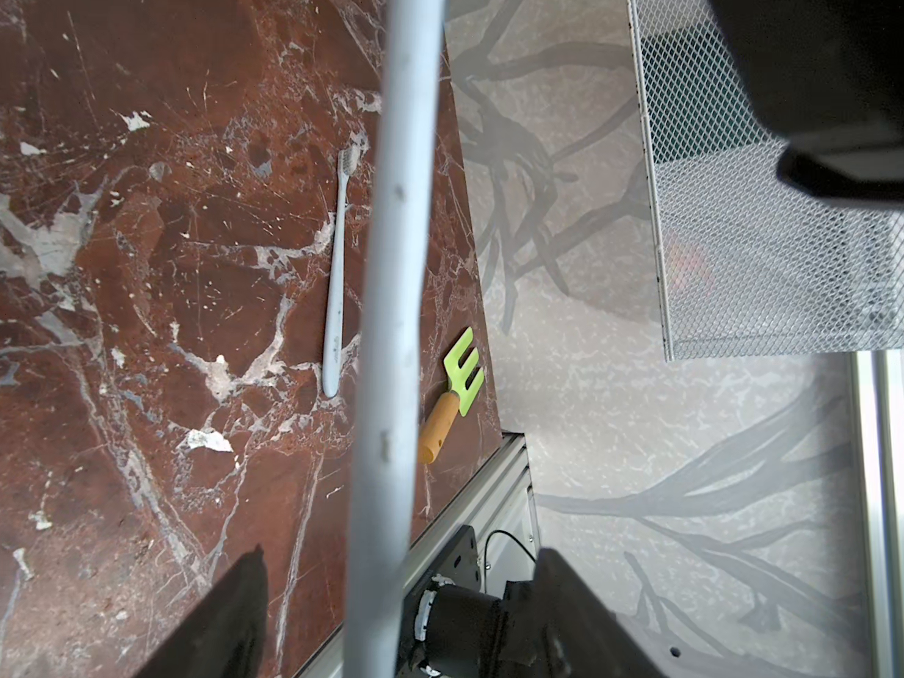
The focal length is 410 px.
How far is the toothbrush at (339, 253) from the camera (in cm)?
30.2
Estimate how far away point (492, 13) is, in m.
0.560
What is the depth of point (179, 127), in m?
0.225
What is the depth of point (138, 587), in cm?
19.1
